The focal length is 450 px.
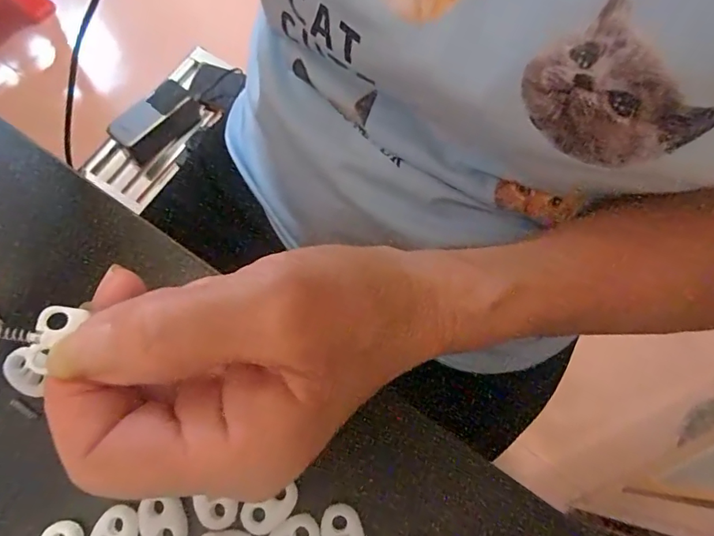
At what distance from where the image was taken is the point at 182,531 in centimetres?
15.8

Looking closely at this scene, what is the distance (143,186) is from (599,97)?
2.321ft

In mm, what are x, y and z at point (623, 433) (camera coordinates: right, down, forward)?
(604, 376, 1006)

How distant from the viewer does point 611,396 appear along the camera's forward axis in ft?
3.606

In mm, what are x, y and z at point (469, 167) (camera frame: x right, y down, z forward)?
(59, -52, 239)

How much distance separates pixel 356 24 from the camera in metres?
0.192

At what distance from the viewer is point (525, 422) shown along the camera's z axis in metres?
0.375

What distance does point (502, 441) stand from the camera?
378mm

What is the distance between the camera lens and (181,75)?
793 mm

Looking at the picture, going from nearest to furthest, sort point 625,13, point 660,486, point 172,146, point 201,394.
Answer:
1. point 201,394
2. point 625,13
3. point 172,146
4. point 660,486

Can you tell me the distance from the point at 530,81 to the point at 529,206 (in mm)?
85

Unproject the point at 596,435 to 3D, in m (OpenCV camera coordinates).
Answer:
(0.566, 0.397, 1.046)

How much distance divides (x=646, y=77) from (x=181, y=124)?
74.5cm

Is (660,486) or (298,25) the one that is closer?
(298,25)

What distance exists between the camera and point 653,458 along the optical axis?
91.0 centimetres

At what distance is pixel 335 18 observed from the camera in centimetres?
19.9

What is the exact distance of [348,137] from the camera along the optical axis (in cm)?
25.5

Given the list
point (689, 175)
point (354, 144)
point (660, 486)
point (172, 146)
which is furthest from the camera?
point (660, 486)

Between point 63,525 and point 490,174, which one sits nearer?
point 63,525

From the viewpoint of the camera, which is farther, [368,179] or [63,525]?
[368,179]

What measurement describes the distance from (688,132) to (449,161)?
0.359 ft

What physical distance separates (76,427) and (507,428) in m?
0.352

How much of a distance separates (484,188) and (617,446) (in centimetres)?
101.6
